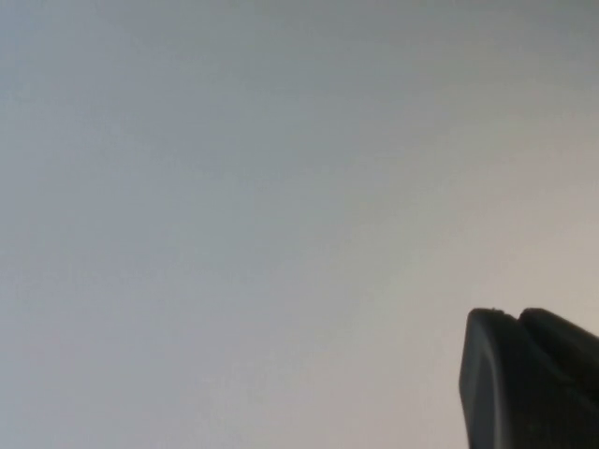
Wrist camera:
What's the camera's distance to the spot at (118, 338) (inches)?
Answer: The camera is 20.2 inches from the spot at (118, 338).
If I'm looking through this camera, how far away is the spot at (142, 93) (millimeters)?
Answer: I'd estimate 500 millimeters.
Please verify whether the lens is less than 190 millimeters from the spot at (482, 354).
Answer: yes
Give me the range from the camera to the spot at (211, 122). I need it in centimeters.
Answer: 50.6 centimeters.
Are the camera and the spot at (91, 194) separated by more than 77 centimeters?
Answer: no
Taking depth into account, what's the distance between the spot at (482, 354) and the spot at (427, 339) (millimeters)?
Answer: Estimated: 444 millimeters.
